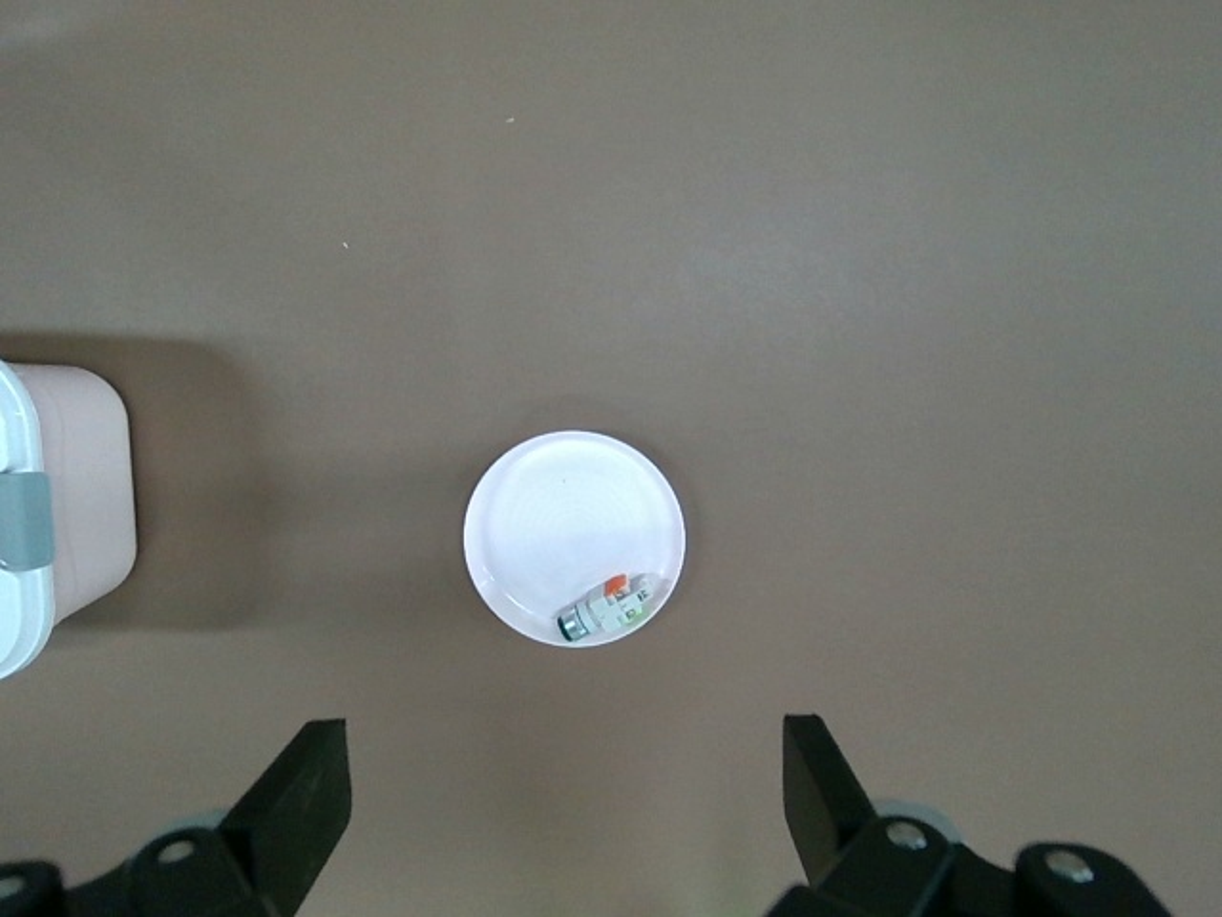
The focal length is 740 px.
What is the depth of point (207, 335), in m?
0.617
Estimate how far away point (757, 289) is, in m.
0.600
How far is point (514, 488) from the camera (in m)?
0.625
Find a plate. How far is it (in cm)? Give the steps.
Position in the image: (569, 511)
Opposite edges: (464, 539), (684, 539)
Size in pixels = 684 - 464 = 220 px
Real size ≈ 18.5 cm
Depth = focal length × real size / size in pixels = 740 × 18.5 / 220 = 62.2 cm
